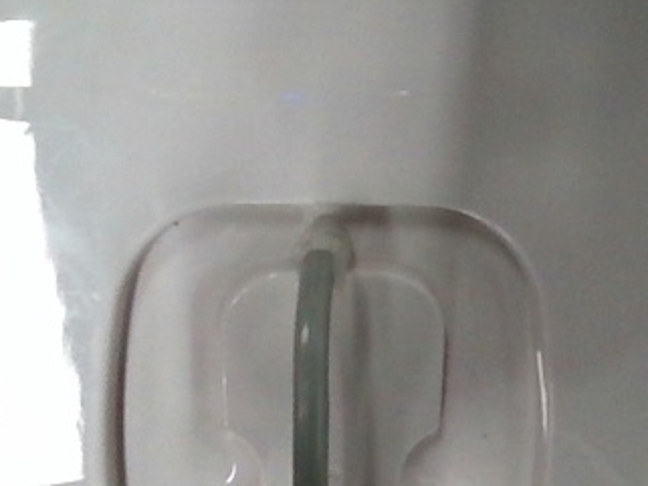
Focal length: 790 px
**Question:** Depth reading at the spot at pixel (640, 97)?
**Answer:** 18.0 cm.

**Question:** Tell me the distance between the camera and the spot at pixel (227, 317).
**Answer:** 19.5 cm.

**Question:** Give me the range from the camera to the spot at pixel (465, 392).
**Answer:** 19.7 cm.

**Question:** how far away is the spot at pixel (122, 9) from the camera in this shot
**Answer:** 18.1 cm.

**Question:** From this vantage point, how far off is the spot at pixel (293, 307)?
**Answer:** 19.0 cm.

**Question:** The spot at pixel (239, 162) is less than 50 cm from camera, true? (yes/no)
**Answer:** Yes.

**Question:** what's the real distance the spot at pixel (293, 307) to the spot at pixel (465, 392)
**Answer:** 4.9 cm.

